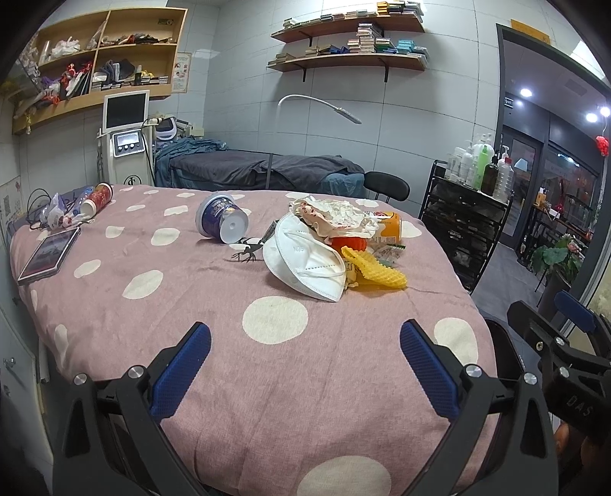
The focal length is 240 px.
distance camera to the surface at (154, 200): 0.669 meters
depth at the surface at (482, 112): 0.839 meters
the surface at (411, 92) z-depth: 1.066 meters
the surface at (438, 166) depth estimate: 0.754 meters
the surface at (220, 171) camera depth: 1.302 meters
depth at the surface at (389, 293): 0.290 meters
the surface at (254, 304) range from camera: 0.253 meters
